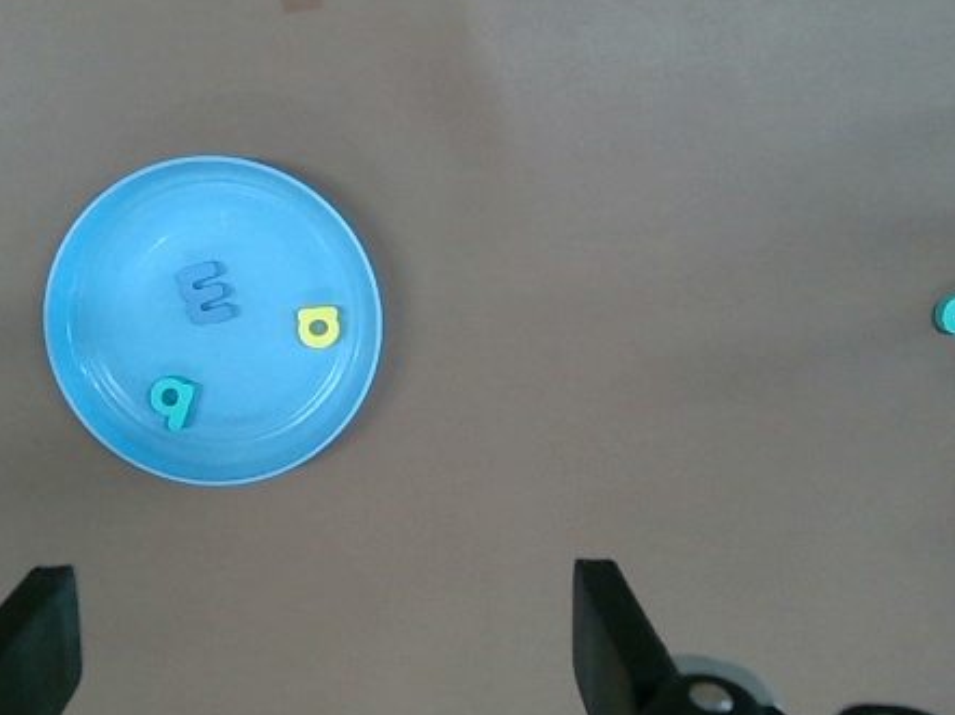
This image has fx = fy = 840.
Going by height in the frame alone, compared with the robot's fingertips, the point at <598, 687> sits lower.
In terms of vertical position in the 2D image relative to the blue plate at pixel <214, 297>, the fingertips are further down.
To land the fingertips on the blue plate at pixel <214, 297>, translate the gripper 9 cm left, 1 cm up and 34 cm forward.
